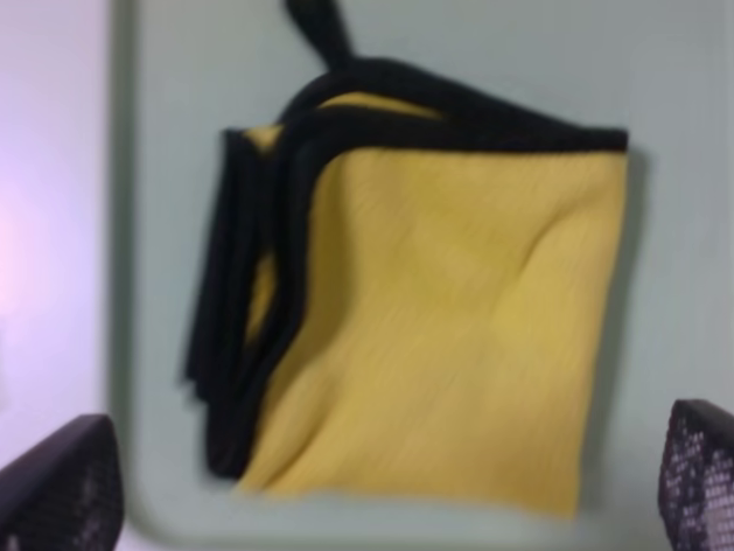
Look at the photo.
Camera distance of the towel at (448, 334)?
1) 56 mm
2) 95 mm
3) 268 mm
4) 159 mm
3
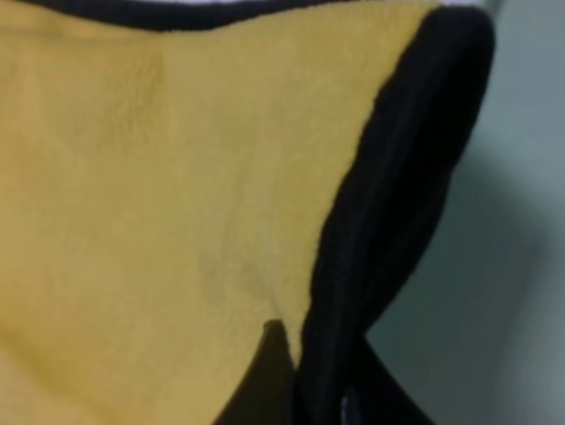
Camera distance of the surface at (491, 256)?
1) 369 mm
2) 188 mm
2
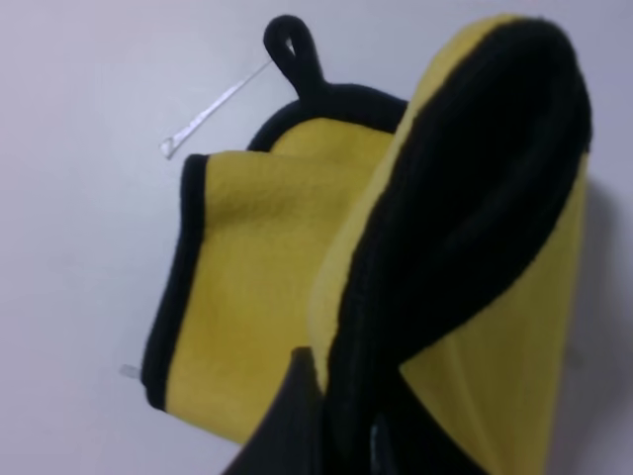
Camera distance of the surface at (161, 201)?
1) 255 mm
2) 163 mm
1
